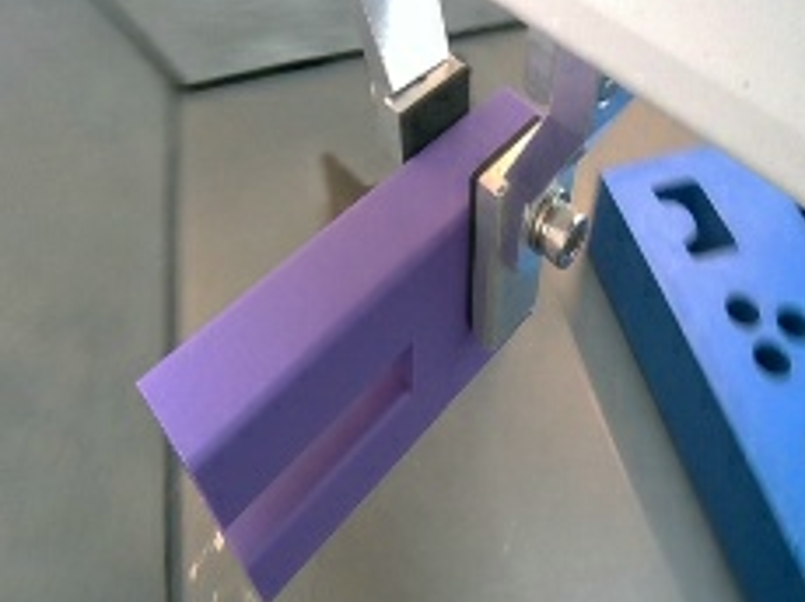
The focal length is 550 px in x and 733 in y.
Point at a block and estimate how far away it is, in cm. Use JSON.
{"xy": [295, 400], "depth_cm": 10.5}
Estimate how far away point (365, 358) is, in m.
0.118
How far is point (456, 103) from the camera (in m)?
0.135
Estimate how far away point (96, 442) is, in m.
0.280
